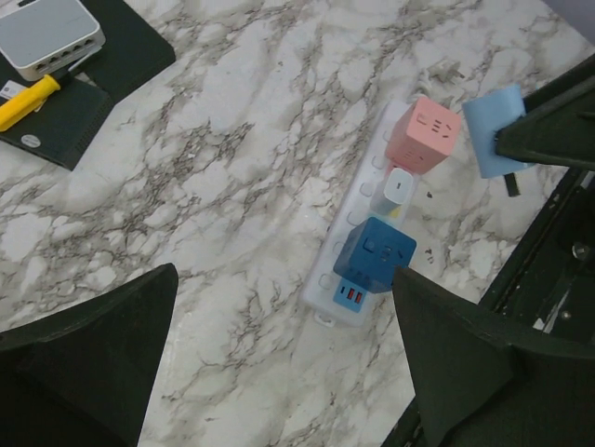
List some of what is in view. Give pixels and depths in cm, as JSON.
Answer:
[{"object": "pink adapter", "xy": [423, 135], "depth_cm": 41.5}, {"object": "blue cube adapter", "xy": [375, 253], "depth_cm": 37.2}, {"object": "white charger", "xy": [400, 189], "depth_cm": 41.4}, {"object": "strip", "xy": [358, 209], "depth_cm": 44.4}]

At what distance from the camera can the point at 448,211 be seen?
0.502 metres

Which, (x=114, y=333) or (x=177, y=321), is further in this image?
(x=177, y=321)

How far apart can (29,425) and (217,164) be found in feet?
1.340

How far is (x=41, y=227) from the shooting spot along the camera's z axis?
40.3 centimetres

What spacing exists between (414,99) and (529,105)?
1.085 ft

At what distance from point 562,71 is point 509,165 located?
1.920 ft

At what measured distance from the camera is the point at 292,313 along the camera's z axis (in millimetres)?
431

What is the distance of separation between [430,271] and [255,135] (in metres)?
0.290

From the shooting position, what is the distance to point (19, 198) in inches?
15.98

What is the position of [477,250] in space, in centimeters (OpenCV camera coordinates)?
(24.2, 3.0, 49.6)

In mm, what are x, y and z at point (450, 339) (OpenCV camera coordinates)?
(39, 29, 93)

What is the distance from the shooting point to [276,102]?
49.4 cm

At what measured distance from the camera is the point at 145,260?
16.33 inches

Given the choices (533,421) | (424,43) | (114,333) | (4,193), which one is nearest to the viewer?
(533,421)

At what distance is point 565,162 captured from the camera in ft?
0.568

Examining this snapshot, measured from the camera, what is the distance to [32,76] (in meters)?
0.406

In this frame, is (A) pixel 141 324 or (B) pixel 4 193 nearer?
(A) pixel 141 324
